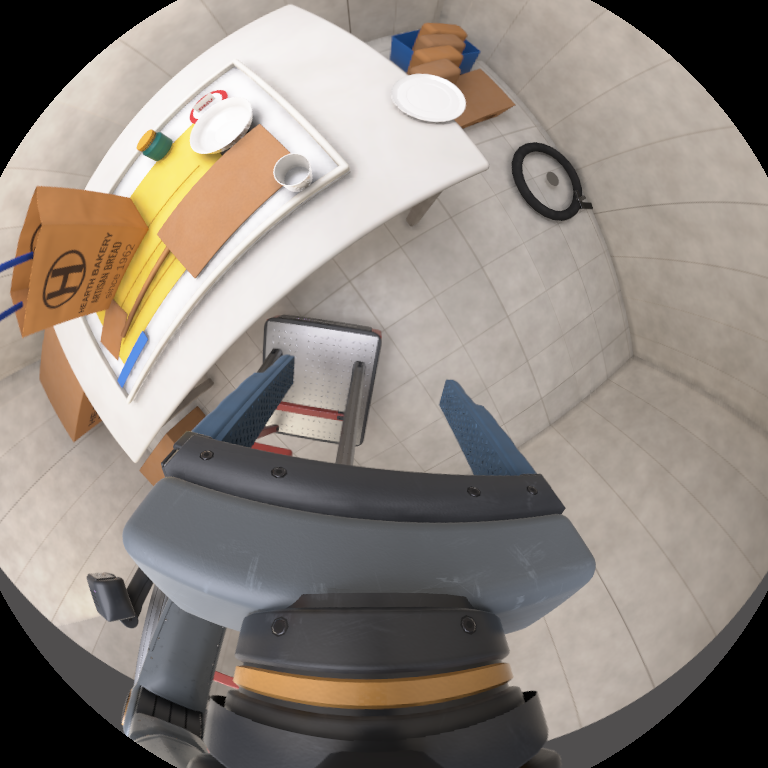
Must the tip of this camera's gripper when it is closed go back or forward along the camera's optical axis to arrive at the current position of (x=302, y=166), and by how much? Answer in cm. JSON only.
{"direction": "forward", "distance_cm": 19.2}

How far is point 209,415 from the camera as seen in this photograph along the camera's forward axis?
3.93 inches

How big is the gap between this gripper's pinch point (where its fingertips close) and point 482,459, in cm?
11.0

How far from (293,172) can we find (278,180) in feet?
0.23

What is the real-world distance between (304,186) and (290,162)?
2.54 inches

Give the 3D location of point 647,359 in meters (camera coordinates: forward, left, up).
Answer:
(1.225, -1.927, 0.179)

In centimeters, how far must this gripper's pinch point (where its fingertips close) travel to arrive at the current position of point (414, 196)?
48.0

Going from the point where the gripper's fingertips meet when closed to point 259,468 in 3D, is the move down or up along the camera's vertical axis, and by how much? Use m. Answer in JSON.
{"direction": "down", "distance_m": 0.026}

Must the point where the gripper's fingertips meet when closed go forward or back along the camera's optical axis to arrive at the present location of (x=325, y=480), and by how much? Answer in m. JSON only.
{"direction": "back", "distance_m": 0.139}

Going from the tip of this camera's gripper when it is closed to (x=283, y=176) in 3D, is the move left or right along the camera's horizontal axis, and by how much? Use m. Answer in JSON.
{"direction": "left", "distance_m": 0.197}

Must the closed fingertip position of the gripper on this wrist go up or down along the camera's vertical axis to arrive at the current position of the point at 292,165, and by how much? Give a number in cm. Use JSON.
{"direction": "up", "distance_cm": 44.8}

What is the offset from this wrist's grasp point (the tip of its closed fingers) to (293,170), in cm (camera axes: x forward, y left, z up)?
(19.4, 17.9, 44.7)

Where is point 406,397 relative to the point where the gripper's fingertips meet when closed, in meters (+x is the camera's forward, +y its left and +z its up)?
(1.226, -0.135, -0.076)

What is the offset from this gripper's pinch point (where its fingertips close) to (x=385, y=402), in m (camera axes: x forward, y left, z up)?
(1.233, -0.020, -0.104)

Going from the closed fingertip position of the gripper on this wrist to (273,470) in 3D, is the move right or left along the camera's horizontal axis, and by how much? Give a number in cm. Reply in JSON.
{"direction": "left", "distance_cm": 2.0}

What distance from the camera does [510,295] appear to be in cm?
123.4

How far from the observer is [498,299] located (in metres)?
1.24

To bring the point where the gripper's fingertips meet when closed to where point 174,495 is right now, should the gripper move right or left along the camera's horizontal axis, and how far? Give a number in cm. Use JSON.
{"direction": "left", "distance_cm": 4.1}

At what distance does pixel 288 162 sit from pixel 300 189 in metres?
0.07

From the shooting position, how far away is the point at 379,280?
1.20 meters
